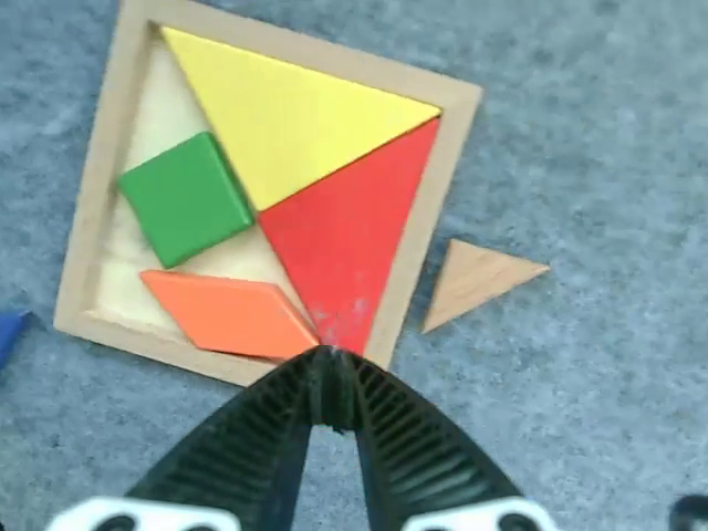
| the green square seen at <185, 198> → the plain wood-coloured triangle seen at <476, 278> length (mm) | 102 |
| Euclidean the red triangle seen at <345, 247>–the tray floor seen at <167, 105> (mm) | 78 |
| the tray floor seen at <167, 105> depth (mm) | 171 |
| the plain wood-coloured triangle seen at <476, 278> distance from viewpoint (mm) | 169 |
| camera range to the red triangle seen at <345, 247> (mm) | 169 |
